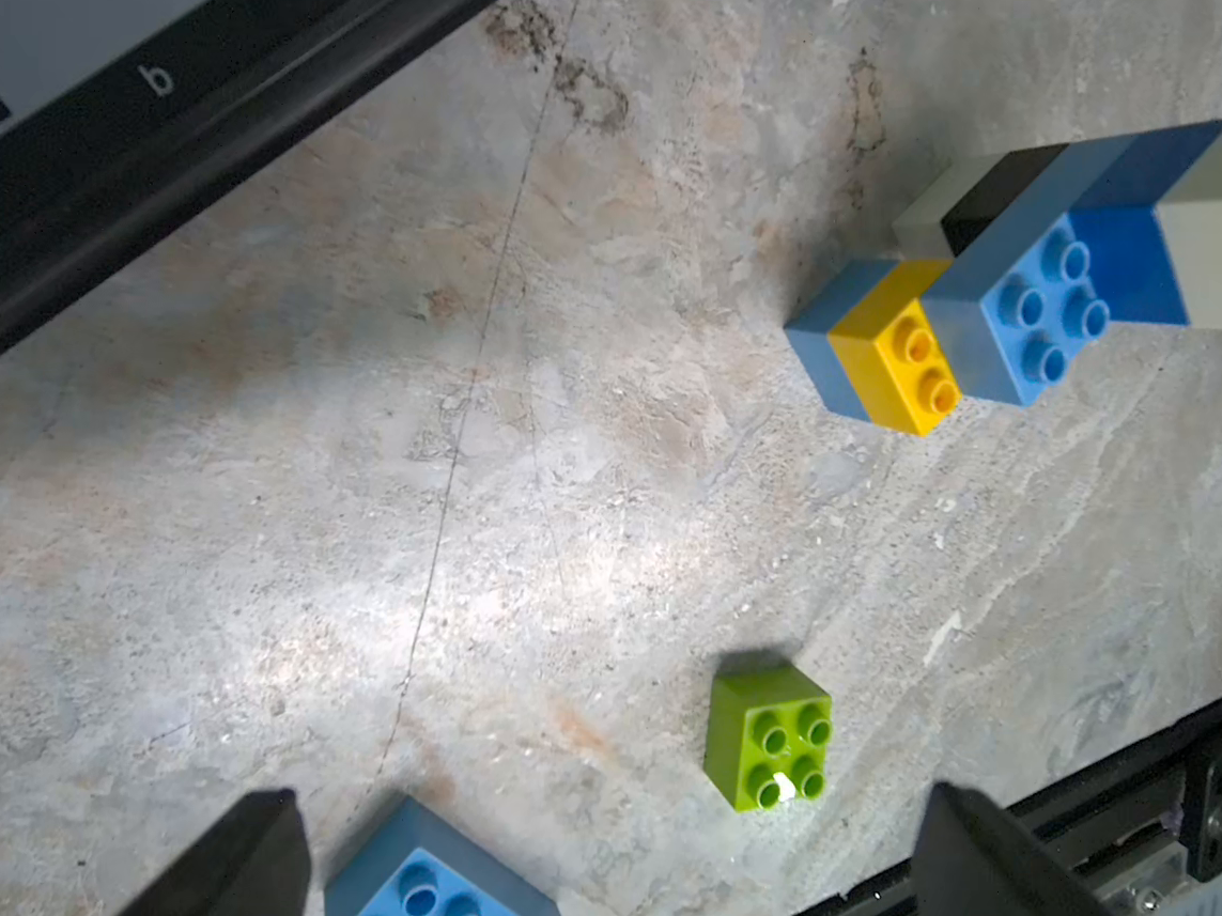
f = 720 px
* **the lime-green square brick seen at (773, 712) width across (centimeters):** 3.6
